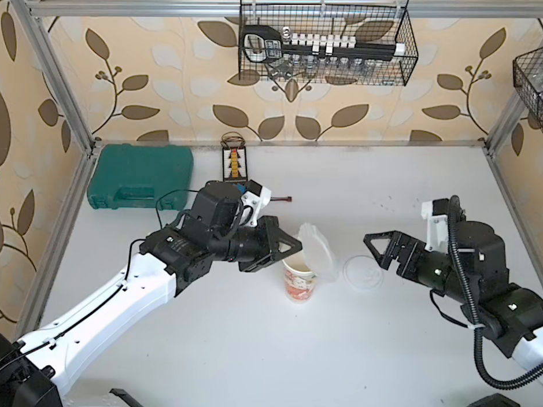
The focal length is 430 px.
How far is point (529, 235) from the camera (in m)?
1.096
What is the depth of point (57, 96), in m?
1.120
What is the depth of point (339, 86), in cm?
114.0
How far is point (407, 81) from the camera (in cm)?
90.2
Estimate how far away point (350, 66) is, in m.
0.901
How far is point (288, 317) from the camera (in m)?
0.916
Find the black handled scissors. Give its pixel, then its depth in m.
(267, 33), 0.817 m
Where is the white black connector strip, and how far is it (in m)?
(305, 41), 0.831 m
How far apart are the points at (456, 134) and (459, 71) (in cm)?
22.4
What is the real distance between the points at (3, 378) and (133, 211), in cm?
64.8
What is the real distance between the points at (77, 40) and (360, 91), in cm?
72.6
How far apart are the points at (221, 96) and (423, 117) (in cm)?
57.0
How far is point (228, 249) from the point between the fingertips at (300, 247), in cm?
15.8
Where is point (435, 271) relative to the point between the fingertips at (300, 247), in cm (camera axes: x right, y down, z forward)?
20.1, 2.4, -9.1
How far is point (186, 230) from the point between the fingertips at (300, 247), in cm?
22.5
